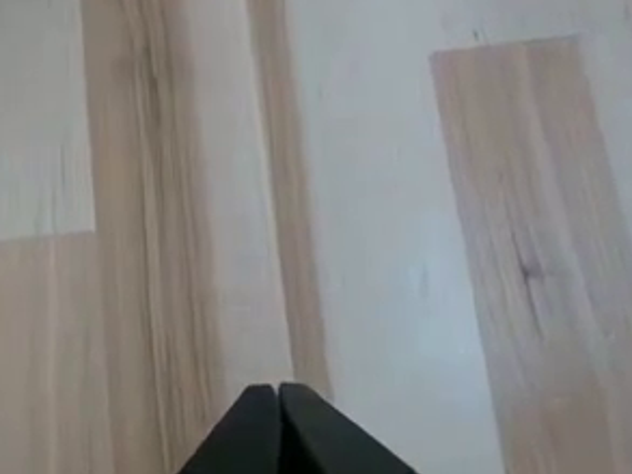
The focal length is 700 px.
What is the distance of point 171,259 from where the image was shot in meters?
0.168

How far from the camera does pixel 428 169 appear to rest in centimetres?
18.0

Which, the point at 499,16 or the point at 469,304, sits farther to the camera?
the point at 499,16

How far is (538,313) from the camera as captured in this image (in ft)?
0.565

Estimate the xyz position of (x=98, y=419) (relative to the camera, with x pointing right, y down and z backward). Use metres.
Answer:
(-0.051, 0.042, -0.156)

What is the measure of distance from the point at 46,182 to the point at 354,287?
0.264 ft

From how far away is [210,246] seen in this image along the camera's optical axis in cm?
17.0

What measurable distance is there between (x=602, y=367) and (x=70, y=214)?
0.427ft

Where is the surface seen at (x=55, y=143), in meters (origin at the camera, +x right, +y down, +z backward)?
(-0.066, -0.024, -0.174)

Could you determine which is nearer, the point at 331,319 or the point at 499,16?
the point at 331,319

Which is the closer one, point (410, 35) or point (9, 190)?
point (9, 190)

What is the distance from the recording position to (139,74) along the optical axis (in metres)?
0.182

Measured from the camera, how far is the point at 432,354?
0.167 meters

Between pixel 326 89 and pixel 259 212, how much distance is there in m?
0.036

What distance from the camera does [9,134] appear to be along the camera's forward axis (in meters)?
0.174

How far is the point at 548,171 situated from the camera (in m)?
0.183

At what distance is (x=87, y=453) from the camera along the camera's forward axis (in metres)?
0.154

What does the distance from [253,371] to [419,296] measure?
0.141ft

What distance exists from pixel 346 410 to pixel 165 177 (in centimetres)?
7.1

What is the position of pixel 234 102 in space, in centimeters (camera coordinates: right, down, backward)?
(-2.1, -3.4, -18.1)

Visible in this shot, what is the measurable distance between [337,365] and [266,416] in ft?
0.246
